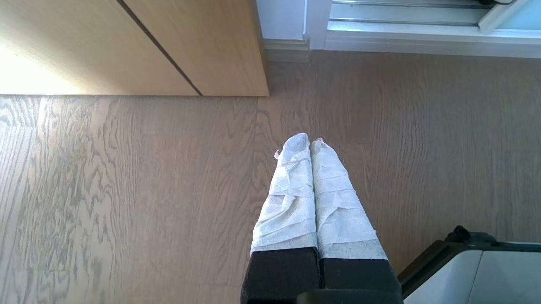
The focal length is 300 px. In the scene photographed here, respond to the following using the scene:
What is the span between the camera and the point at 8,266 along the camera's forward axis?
695 mm

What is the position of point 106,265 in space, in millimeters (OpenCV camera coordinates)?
(-371, 258, 686)

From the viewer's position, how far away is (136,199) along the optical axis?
70.4cm

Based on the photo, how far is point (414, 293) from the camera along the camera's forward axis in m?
0.41

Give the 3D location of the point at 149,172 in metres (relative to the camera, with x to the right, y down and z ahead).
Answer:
(-0.282, 0.047, 0.712)

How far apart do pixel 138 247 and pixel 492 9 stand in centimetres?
90.3

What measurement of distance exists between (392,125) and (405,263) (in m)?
0.31

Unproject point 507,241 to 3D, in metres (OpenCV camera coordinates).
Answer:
(0.525, 0.198, 0.648)

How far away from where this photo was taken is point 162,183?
2.319ft

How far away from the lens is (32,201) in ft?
2.34

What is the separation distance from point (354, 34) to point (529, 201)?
543mm

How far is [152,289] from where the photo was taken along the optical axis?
0.67 metres

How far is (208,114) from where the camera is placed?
72.6 cm

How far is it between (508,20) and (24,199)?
3.698 ft

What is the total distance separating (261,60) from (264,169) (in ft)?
0.86

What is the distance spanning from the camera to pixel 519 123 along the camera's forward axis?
68.4 cm

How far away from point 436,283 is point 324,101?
445 mm

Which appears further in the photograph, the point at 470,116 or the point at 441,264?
the point at 470,116

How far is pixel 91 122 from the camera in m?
0.73

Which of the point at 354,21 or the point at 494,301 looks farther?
the point at 354,21

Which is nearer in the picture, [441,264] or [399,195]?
[441,264]
